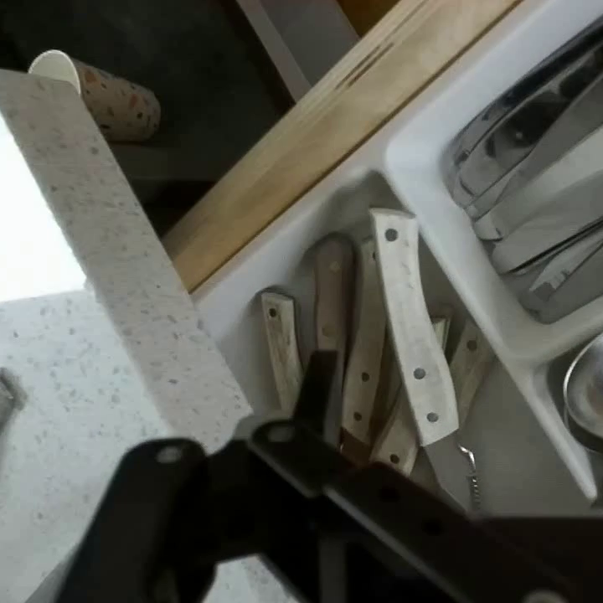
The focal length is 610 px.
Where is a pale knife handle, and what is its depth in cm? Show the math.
Location: (420, 354)
Edges: (388, 210), (439, 438)
Size in the image = sqrt((439 - 388)^2 + (438 - 210)^2) = 234 px
Physical size ≈ 11.1 cm
Depth = focal length * physical size / size in the image = 610 * 11.1 / 234 = 28.9 cm
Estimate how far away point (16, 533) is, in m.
0.254
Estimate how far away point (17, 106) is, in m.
0.222
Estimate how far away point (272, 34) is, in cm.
65.4
